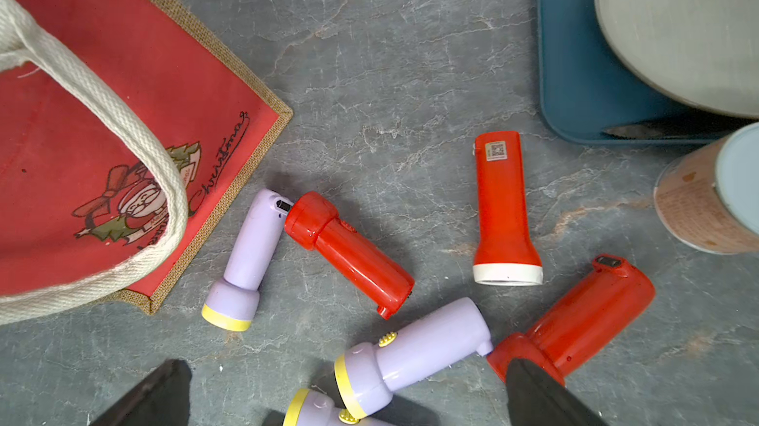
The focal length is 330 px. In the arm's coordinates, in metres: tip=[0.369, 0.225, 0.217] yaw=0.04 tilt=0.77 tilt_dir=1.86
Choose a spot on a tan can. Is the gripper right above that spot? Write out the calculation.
Tan can: at (738, 195)
Going straight down, the gripper lands at: (405, 319)
Offset right in the image ≈ 0.209 m
Offset up in the image ≈ 0.076 m
Image right, in the arm's axes = (cos(yaw), sin(yaw)) = (cos(0.04), sin(0.04)) = (0.999, 0.040)
Image up, in the arm's axes = (-sin(yaw), cos(yaw)) = (-0.040, 0.999)
Move = offset right × image right + offset up × image up = 0.209 × (0.999, 0.040) + 0.076 × (-0.040, 0.999) = (0.206, 0.084) m
New position = tip + move = (0.369, 0.225) + (0.206, 0.084) = (0.575, 0.309) m
Length of the move = √(0.206² + 0.084²) = 0.222 m
Lined up (within 0.02 m)? 0.222 ≥ 0.02, so no
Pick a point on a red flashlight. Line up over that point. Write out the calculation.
Red flashlight: at (315, 226)
Going straight down, the gripper lands at: (405, 319)
Offset right in the image ≈ -0.071 m
Offset up in the image ≈ 0.072 m
Image right, in the arm's axes = (cos(yaw), sin(yaw)) = (cos(0.04), sin(0.04)) = (0.999, 0.040)
Image up, in the arm's axes = (-sin(yaw), cos(yaw)) = (-0.040, 0.999)
Move = offset right × image right + offset up × image up = -0.071 × (0.999, 0.040) + 0.072 × (-0.040, 0.999) = (-0.074, 0.069) m
New position = tip + move = (0.369, 0.225) + (-0.074, 0.069) = (0.295, 0.294) m
Length of the move = √((-0.074)² + 0.069²) = 0.101 m
Lined up to begin with (within 0.02 m)? 0.101 ≥ 0.02, so no
